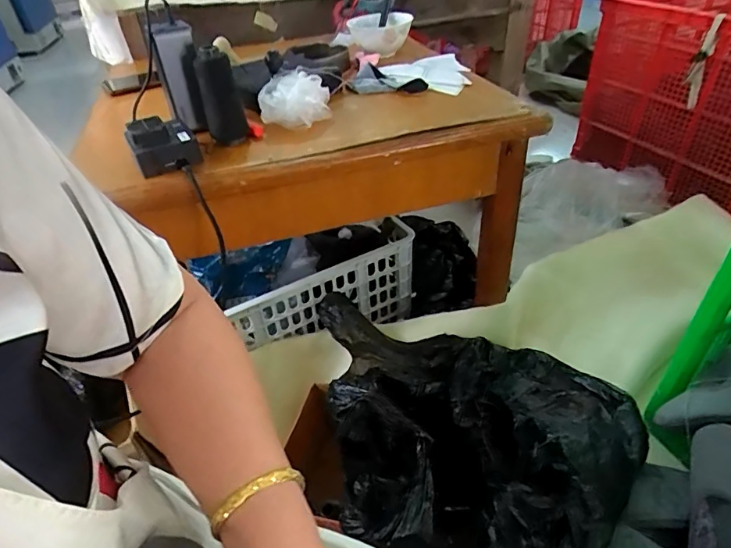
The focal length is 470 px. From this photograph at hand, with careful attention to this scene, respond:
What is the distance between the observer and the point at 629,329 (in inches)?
40.91

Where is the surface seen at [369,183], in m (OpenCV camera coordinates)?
(0.006, -0.117, 0.607)

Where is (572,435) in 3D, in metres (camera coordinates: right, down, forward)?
(0.270, 0.212, 0.615)

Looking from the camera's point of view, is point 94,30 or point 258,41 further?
point 258,41

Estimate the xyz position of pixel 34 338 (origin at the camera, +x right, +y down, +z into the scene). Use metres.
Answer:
(-0.140, 0.027, 0.199)

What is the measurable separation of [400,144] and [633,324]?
76.8 cm

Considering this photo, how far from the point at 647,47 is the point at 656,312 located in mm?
994

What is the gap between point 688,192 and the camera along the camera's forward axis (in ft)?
4.24

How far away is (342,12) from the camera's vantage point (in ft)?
3.29

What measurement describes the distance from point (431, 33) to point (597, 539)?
1.26 meters

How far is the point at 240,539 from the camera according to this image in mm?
270

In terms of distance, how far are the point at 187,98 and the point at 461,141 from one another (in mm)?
357

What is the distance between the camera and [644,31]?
4.869 ft

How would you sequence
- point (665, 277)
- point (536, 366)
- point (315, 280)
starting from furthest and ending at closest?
point (665, 277)
point (315, 280)
point (536, 366)

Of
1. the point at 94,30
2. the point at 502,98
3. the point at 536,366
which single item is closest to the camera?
the point at 502,98

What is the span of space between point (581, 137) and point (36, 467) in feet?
5.73

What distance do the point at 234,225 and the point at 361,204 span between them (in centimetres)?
16.9

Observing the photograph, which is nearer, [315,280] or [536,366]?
[536,366]

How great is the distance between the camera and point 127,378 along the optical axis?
320mm

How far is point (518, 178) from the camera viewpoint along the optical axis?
0.64 m

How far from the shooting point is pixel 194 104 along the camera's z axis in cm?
61.0

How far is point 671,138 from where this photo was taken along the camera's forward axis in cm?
144.8

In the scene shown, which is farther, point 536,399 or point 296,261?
point 296,261
